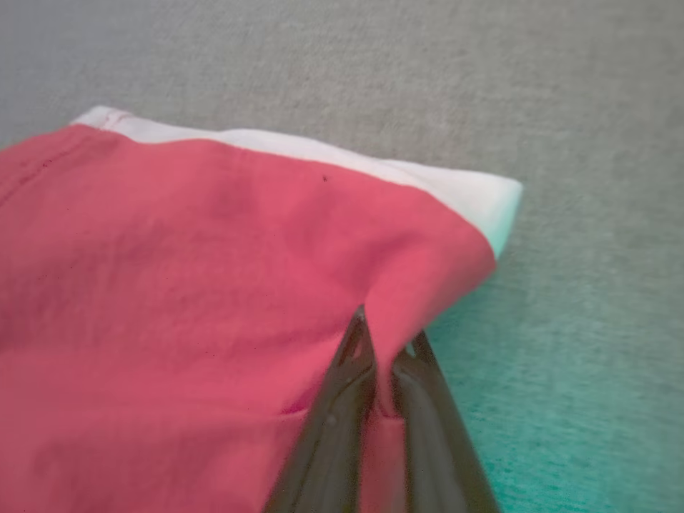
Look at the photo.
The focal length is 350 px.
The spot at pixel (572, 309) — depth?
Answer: 96mm
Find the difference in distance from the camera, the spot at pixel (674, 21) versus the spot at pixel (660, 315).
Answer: 30mm
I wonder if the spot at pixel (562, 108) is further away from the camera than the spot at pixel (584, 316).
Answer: Yes
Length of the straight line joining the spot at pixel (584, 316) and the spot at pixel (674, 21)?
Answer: 119mm
